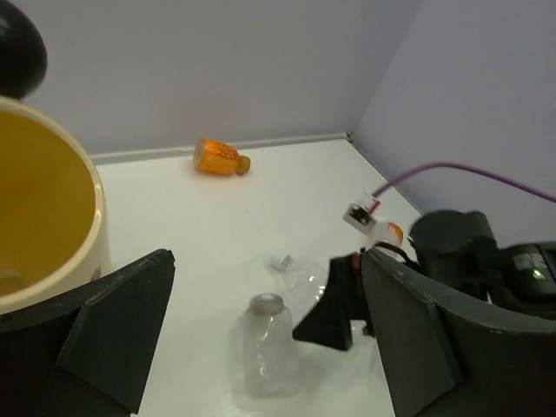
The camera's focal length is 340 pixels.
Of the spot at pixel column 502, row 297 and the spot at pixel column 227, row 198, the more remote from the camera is the spot at pixel column 227, row 198.
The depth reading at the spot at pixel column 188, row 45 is 625 mm.
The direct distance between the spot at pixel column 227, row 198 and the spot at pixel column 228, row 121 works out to 216 mm.
